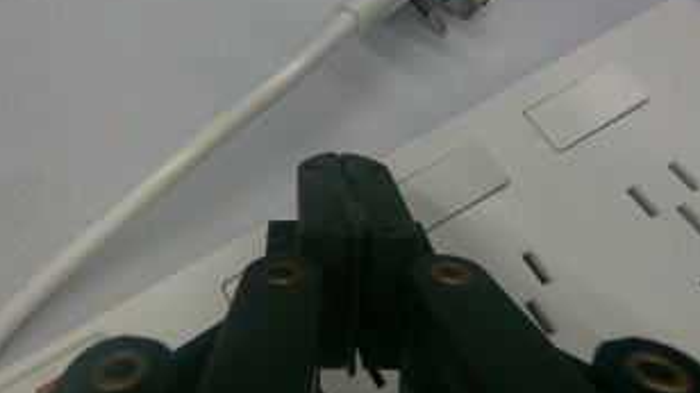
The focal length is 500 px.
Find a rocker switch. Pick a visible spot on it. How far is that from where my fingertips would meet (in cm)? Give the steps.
Where the fingertips would meet: at (333, 194), depth ≈ 11.2 cm
Rocker switch: at (448, 185), depth ≈ 12.2 cm
Ahead = object depth - fingertip depth = 12.2 - 11.2 = 1.0 cm
Right of the fingertips ≈ 2.9 cm
Down from the fingertips ≈ -0.2 cm
Straight-line distance = √(ahead² + right² + down²) = √(1.0² + 2.9² + (-0.2)²) = 3.1 cm
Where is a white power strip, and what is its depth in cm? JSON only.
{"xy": [678, 121], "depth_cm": 12.3}
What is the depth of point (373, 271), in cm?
7.4
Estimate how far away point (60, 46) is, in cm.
18.4
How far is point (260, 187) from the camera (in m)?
0.154
